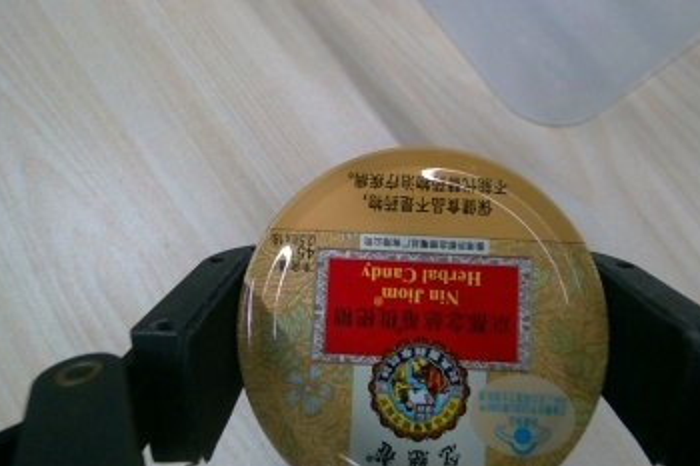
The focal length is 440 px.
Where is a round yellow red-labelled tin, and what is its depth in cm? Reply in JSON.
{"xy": [425, 325], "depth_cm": 7.0}
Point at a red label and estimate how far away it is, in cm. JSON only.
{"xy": [397, 301], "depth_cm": 7.0}
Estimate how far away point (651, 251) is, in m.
0.170
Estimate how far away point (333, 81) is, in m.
0.179
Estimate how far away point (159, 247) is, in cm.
16.4
